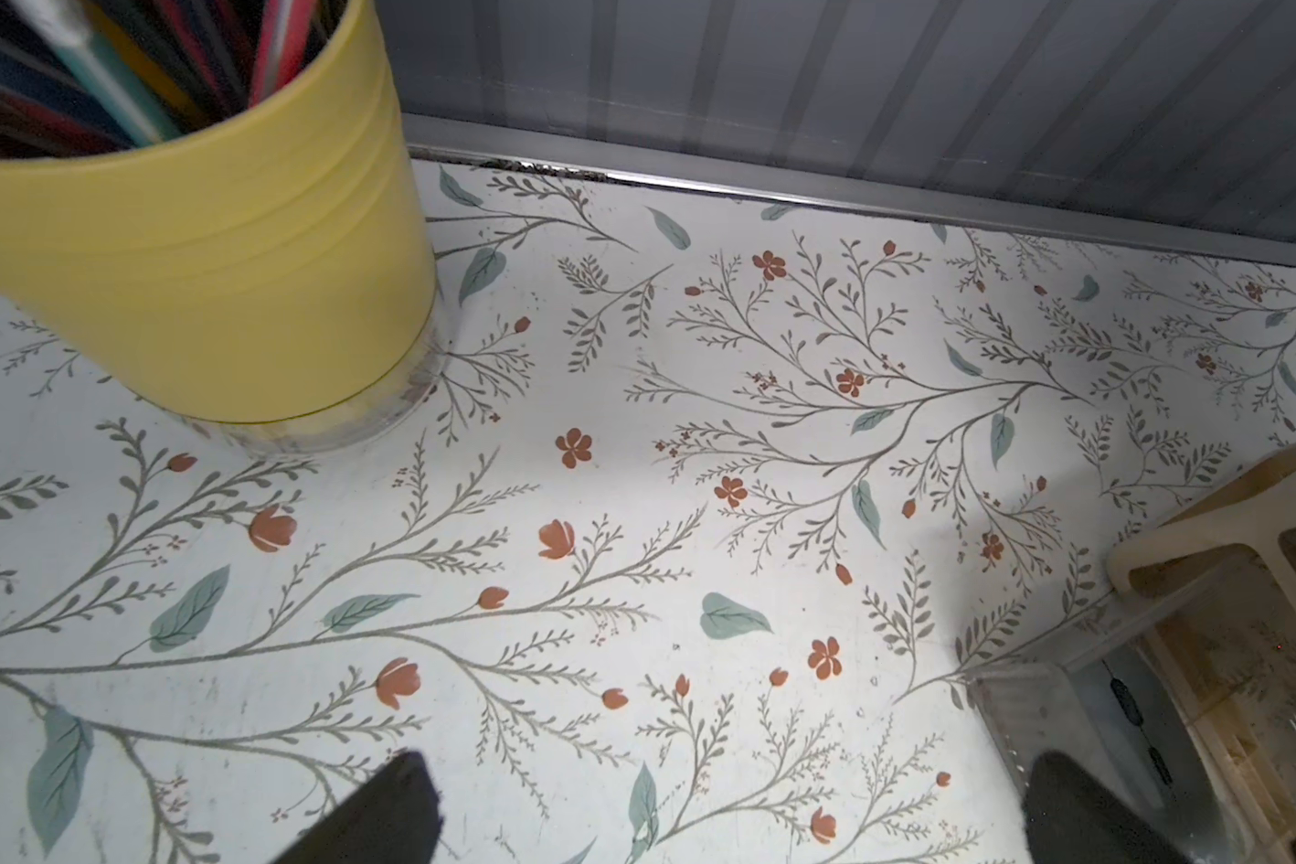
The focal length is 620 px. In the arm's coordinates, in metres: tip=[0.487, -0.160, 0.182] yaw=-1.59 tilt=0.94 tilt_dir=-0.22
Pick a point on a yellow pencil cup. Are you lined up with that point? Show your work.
Yellow pencil cup: at (227, 261)
Spot straight below the gripper: (616, 758)
Gap right in the picture ≈ -0.110 m
Gap up in the picture ≈ 0.098 m
Picture right, in the arm's axes = (cos(yaw), sin(yaw)) = (cos(-1.59), sin(-1.59)) = (-0.019, -1.000)
Picture up, in the arm's axes = (-sin(yaw), cos(yaw)) = (1.000, -0.019)
Move = gap right × picture right + gap up × picture up = -0.110 × (-0.019, -1.000) + 0.098 × (1.000, -0.019) = (0.100, 0.108) m
New position = tip + move = (0.487, -0.160) + (0.100, 0.108) = (0.587, -0.052) m
Length of the move = √(0.100² + 0.108²) = 0.147 m
Lined up (within 0.02 m)? 0.147 ≥ 0.02, so no
